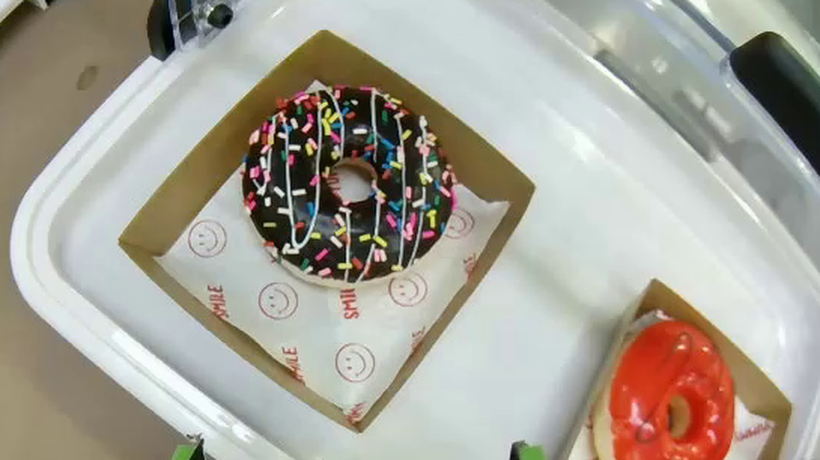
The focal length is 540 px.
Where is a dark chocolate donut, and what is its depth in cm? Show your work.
Pixel: (340, 242)
Endpoints: (256, 227), (437, 140)
Size in pixels = sqrt((437 - 256)**2 + (227 - 140)**2) = 201 px
True size ~ 8.8 cm
Depth = focal length * true size / size in pixels = 540 * 8.8 / 201 = 23.6 cm
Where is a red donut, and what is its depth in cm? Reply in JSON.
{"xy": [665, 408], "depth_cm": 22.9}
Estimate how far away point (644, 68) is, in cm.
27.4
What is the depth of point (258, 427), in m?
0.232
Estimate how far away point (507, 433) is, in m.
0.251
